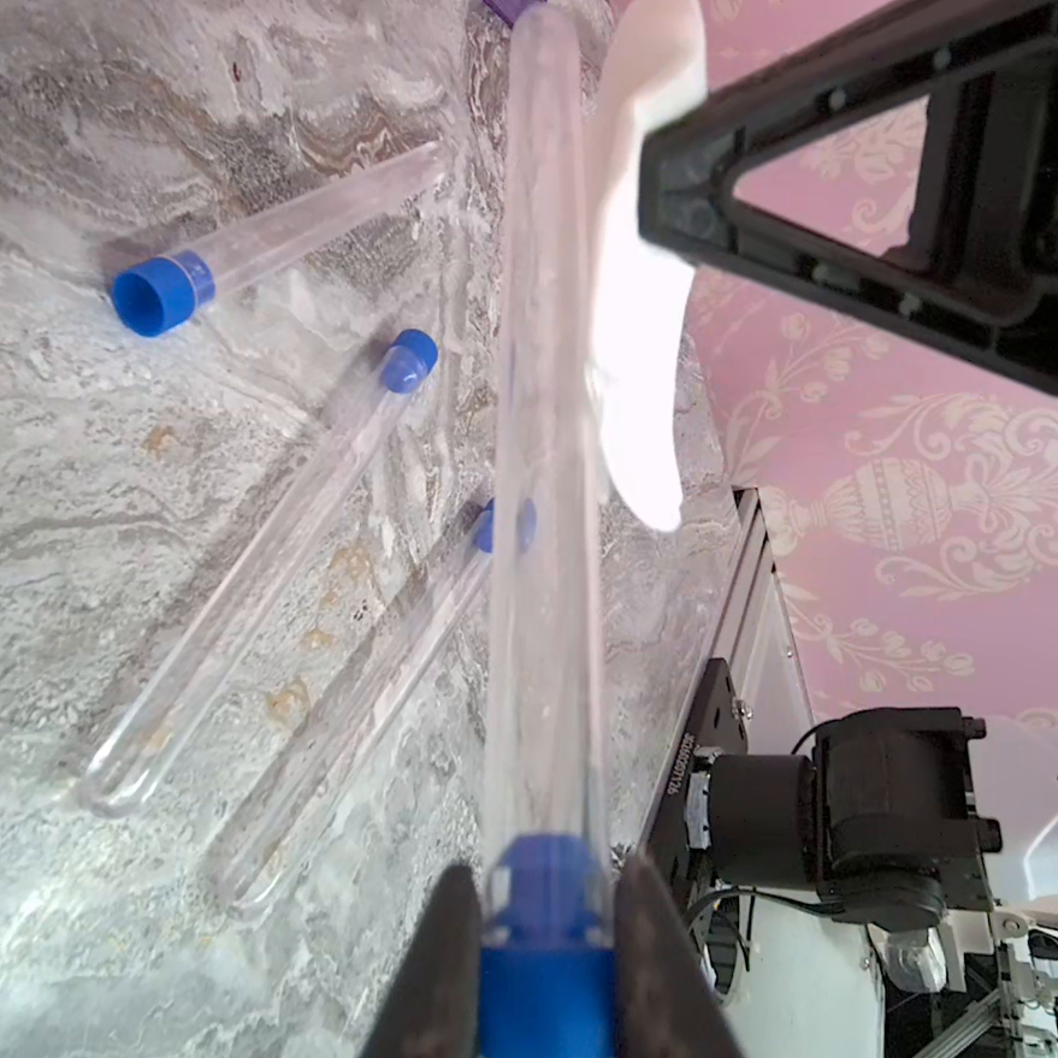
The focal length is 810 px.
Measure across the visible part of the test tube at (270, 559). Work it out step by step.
Physical size ≈ 15.6 cm
Opposite edges: (99, 811), (425, 333)
Apparent size = √((425 − 99)² + (811 − 333)²) = 579 px
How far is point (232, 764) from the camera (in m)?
0.199
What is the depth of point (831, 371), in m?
0.665
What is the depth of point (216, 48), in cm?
22.9
